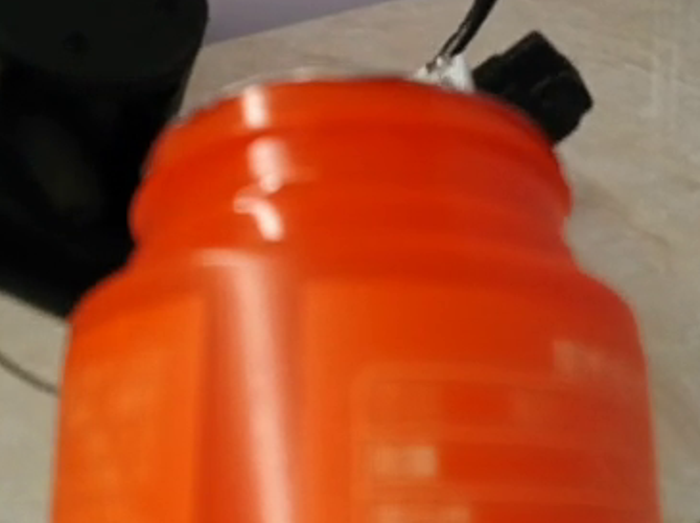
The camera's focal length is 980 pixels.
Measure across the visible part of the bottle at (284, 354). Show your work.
Actual size: about 4.7 cm
Endpoints: (68, 354), (641, 354)
Size in pixels = 641 - 68 = 573 px
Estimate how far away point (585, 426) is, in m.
0.067
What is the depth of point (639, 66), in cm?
65.2
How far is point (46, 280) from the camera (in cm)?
27.4
